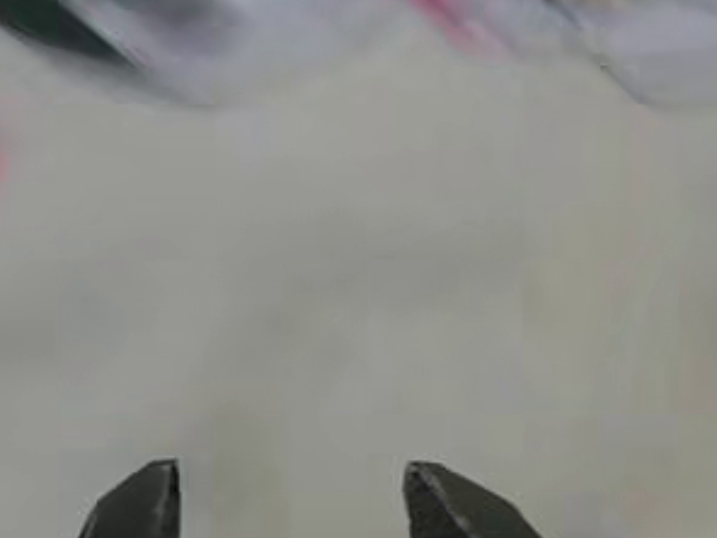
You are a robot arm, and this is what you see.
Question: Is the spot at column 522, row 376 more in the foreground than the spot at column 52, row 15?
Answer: Yep

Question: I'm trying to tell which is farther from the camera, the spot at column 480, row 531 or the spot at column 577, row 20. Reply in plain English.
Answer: Looking at the spot at column 480, row 531 and the spot at column 577, row 20, the one further back is the spot at column 577, row 20.

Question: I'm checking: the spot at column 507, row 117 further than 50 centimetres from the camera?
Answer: Nope

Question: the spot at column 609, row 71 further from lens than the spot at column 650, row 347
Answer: Yep

